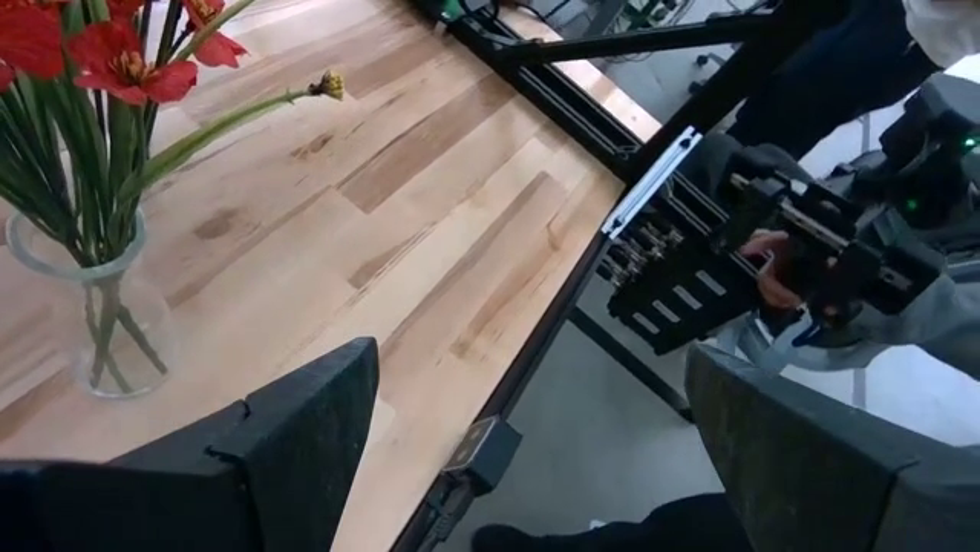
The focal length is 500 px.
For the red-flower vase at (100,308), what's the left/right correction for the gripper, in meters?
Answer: left 0.202 meters
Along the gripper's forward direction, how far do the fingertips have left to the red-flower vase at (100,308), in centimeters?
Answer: 12.2 centimeters
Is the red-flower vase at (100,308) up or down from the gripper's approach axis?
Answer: down
